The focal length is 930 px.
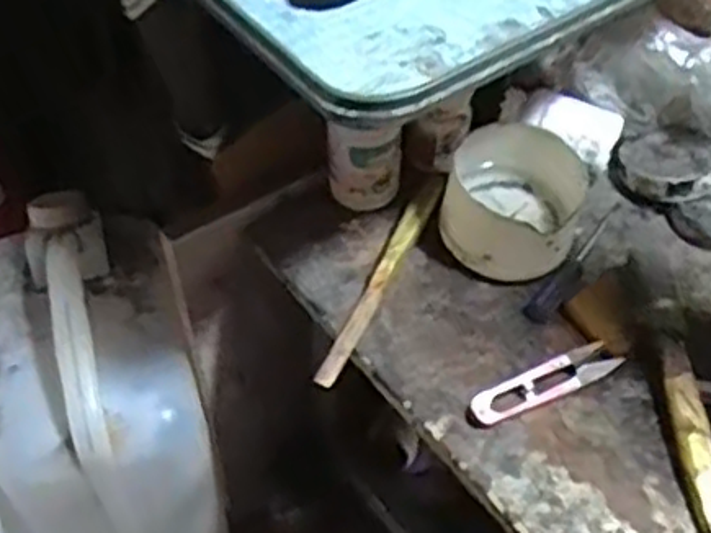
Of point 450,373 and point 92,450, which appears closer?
point 450,373

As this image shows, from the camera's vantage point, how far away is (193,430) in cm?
67.4

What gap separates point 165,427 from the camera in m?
0.665

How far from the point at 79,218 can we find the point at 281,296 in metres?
0.171

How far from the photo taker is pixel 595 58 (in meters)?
0.632

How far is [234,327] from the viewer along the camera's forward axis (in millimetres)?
726

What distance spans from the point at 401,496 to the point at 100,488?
0.996 ft

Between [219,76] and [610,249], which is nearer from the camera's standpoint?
[219,76]

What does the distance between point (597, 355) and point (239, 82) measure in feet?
0.915

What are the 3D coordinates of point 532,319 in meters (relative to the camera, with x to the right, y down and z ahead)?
(0.114, 0.034, 0.596)

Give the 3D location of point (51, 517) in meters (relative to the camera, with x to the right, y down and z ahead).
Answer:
(-0.227, 0.188, 0.705)

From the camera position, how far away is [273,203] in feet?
2.114

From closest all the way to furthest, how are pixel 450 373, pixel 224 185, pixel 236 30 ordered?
pixel 236 30
pixel 450 373
pixel 224 185

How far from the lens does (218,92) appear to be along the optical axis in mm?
591

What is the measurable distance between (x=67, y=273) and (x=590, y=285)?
392 mm

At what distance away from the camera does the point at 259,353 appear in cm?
74.5

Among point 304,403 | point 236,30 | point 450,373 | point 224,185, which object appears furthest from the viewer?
point 304,403

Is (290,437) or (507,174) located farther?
(290,437)

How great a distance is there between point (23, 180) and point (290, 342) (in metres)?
0.284

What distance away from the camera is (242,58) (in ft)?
1.846

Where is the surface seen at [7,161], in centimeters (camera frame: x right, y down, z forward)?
(-29.3, -8.9, 79.5)

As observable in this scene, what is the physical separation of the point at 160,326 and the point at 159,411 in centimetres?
6.7

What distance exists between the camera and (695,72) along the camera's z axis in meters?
0.635
